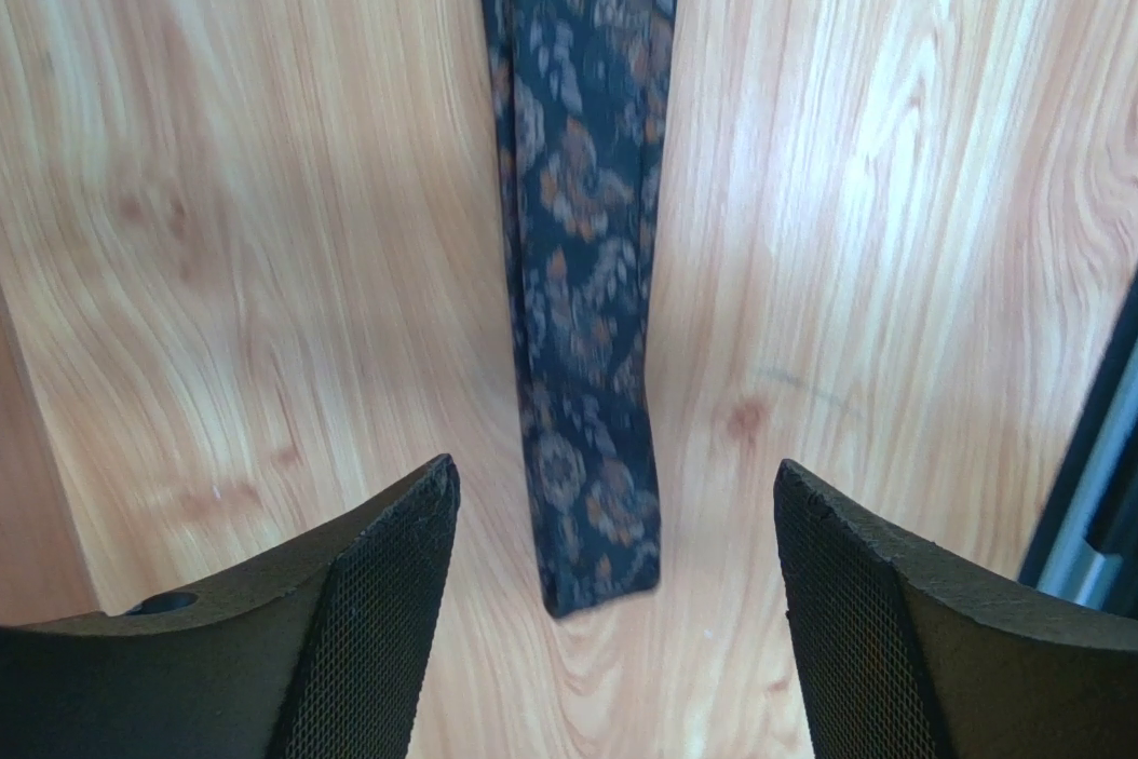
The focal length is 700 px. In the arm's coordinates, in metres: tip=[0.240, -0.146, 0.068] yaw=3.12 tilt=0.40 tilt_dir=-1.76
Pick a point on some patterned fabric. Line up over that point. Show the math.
Patterned fabric: pixel (578, 45)
Going straight down, the gripper lands at: (603, 370)
Gap right in the picture ≈ -0.006 m
Gap up in the picture ≈ 0.083 m
Picture right, in the arm's axes = (cos(yaw), sin(yaw)) = (cos(3.12), sin(3.12)) = (-1.000, 0.022)
Picture up, in the arm's axes = (-sin(yaw), cos(yaw)) = (-0.022, -1.000)
Move = gap right × picture right + gap up × picture up = -0.006 × (-1.000, 0.022) + 0.083 × (-0.022, -1.000) = (0.004, -0.083) m
New position = tip + move = (0.240, -0.146) + (0.004, -0.083) = (0.244, -0.229) m
Distance to move = √(0.004² + (-0.083)²) = 0.083 m
Lined up already (within 0.02 m)? 0.083 ≥ 0.02, so no
